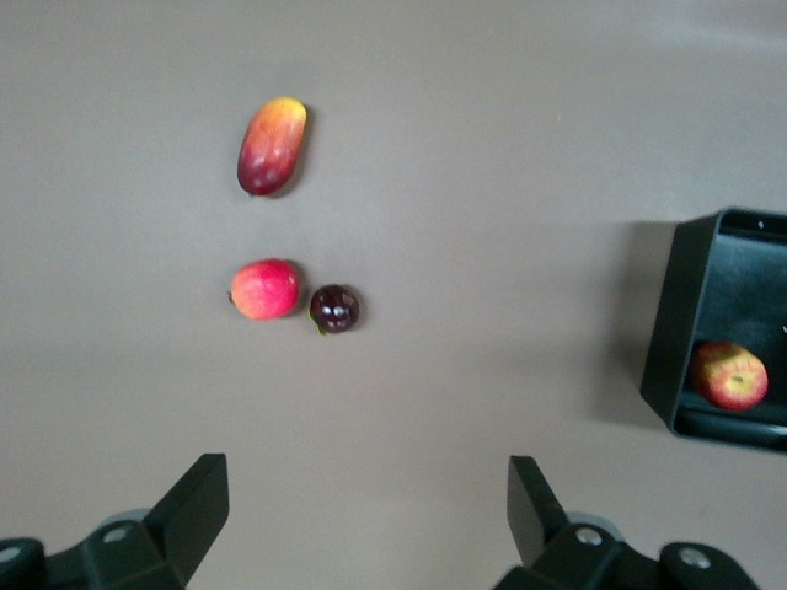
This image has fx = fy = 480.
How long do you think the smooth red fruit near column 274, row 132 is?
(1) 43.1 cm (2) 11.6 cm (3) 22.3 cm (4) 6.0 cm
(2) 11.6 cm
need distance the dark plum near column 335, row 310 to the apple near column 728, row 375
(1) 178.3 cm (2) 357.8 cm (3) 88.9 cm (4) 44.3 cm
(4) 44.3 cm
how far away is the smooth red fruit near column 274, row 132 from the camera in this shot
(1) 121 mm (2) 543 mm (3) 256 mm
(2) 543 mm
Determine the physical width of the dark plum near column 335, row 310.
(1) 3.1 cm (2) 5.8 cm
(2) 5.8 cm
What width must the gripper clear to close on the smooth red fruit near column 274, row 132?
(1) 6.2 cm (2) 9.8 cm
(1) 6.2 cm
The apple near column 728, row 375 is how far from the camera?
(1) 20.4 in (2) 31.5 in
(1) 20.4 in
